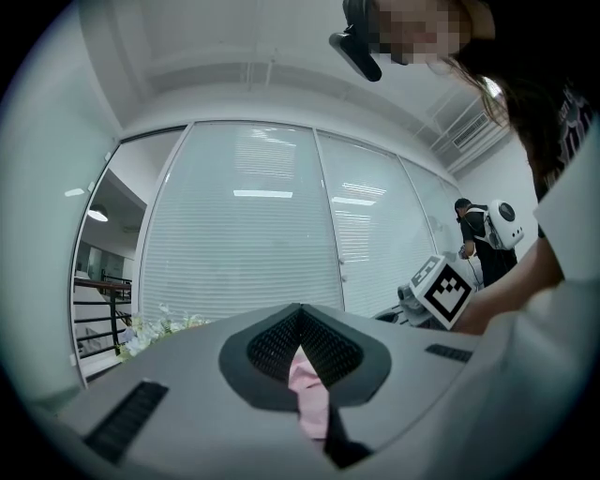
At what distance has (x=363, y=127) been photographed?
1418 mm

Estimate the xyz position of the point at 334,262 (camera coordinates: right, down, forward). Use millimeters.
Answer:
(189, 134, 760)

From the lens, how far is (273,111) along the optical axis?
1115mm

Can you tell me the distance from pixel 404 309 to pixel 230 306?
0.676 metres

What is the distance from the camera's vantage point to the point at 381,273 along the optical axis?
0.808 metres

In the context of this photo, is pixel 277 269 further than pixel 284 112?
No

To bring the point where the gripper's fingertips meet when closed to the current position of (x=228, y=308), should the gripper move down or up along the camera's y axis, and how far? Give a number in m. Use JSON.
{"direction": "down", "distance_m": 0.282}

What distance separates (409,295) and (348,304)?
59.2 cm

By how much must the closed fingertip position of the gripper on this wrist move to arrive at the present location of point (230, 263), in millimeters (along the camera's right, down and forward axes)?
(-350, 75, 537)

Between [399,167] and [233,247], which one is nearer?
[233,247]

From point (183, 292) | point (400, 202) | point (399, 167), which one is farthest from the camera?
point (399, 167)

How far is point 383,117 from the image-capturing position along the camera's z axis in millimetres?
1786

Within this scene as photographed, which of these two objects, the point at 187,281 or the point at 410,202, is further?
the point at 410,202

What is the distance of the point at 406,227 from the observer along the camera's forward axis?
100.2 cm

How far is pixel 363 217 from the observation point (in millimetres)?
911

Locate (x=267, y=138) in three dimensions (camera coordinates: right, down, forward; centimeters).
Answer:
(-25.1, -77.6, 95.6)

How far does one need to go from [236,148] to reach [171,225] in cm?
67.2

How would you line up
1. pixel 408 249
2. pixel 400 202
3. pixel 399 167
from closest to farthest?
1. pixel 408 249
2. pixel 400 202
3. pixel 399 167

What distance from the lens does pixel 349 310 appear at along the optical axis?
2.238ft

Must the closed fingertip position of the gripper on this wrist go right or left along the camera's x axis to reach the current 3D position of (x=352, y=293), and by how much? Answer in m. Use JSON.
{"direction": "right", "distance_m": 0.278}

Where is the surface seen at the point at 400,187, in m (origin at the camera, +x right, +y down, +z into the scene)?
(0.978, -0.493, 1.162)

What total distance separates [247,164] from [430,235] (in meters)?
1.682

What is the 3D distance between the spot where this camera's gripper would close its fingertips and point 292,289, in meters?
0.599

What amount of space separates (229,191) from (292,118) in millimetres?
1019

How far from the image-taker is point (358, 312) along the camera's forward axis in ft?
2.276

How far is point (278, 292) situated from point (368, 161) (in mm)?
1327

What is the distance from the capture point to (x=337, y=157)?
41.62 inches
